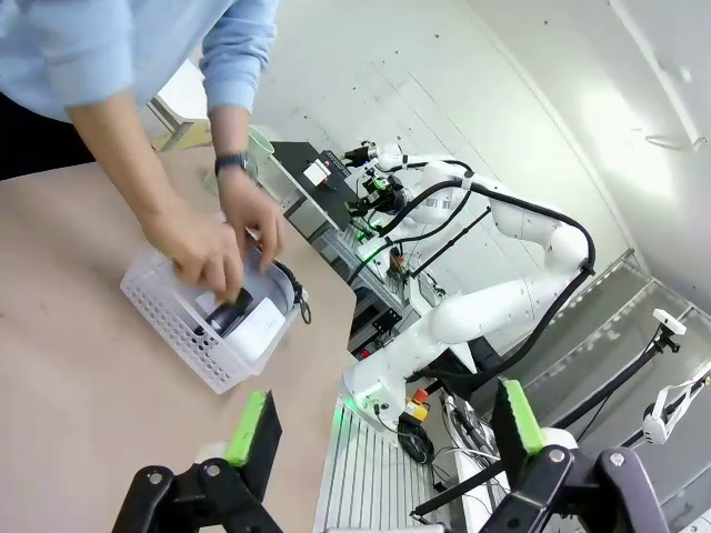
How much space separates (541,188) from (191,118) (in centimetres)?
287.2

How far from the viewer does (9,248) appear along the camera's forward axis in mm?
330

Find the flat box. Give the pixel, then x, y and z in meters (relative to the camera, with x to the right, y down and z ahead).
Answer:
(262, 324), at (-0.130, 0.073, 0.550)

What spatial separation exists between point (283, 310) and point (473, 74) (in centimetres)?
292.3

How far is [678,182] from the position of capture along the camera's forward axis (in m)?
2.001

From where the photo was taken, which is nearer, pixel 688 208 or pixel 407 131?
pixel 688 208

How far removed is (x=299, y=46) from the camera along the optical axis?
283.0 centimetres

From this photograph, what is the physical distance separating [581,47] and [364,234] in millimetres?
1872

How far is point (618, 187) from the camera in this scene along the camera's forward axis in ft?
9.069

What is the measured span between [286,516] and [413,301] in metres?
1.715

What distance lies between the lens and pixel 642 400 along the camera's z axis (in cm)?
213.1

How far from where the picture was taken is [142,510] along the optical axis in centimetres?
7.9

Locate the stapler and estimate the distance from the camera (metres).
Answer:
(229, 314), 0.528 metres

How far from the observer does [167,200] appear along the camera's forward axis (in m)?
0.378

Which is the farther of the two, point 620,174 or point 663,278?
point 663,278

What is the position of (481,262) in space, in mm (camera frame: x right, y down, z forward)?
(1102, -85, 3405)

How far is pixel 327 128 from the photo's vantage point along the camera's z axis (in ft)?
10.020

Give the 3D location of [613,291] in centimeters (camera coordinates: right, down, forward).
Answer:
(232.7, 17.3, 311.2)

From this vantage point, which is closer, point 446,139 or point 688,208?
point 688,208
